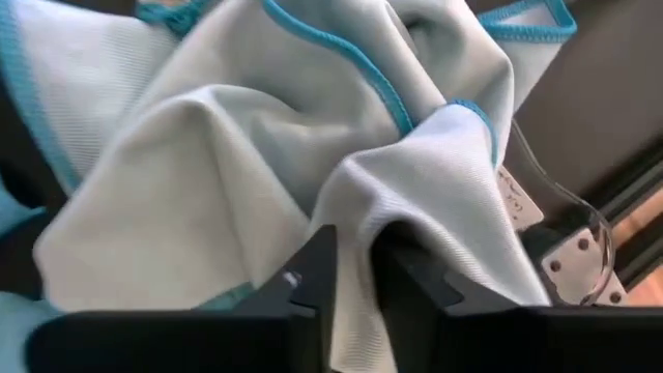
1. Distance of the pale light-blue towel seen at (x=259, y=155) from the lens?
around 12.2cm
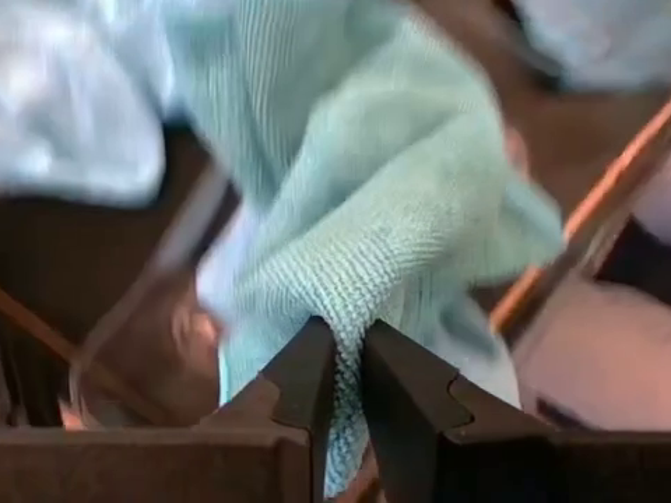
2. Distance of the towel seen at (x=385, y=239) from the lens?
around 10.7cm
